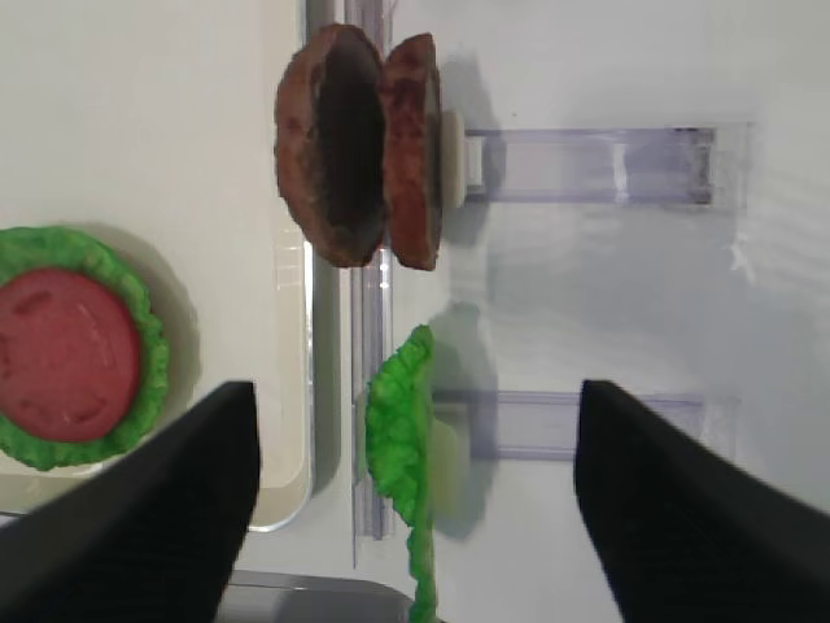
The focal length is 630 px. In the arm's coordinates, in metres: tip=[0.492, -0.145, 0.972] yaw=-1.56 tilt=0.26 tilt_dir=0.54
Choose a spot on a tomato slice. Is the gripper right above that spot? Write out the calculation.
Tomato slice: at (70, 344)
Spot straight below the gripper: (466, 284)
Error right in the image ≈ -0.181 m
Error up in the image ≈ -0.028 m
Image right, in the arm's axes = (cos(yaw), sin(yaw)) = (cos(-1.56), sin(-1.56)) = (0.011, -1.000)
Image up, in the arm's axes = (-sin(yaw), cos(yaw)) = (1.000, 0.011)
Move = error right × image right + error up × image up = -0.181 × (0.011, -1.000) + (-0.028) × (1.000, 0.011) = (-0.030, 0.181) m
Target = tip + move = (0.492, -0.145) + (-0.030, 0.181) = (0.462, 0.036) m
Length of the move = √((-0.030)² + 0.181²) = 0.183 m
Lined up (within 0.02 m)? 0.183 ≥ 0.02, so no
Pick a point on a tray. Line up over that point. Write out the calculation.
Tray: at (136, 126)
Spot straight below the gripper: (466, 284)
Error right in the image ≈ -0.164 m
Error up in the image ≈ 0.075 m
Image right, in the arm's axes = (cos(yaw), sin(yaw)) = (cos(-1.56), sin(-1.56)) = (0.011, -1.000)
Image up, in the arm's axes = (-sin(yaw), cos(yaw)) = (1.000, 0.011)
Move = error right × image right + error up × image up = -0.164 × (0.011, -1.000) + 0.075 × (1.000, 0.011) = (0.073, 0.165) m
Target = tip + move = (0.492, -0.145) + (0.073, 0.165) = (0.565, 0.020) m
Length of the move = √(0.073² + 0.165²) = 0.180 m
Lined up to begin with (within 0.02 m)? 0.180 ≥ 0.02, so no
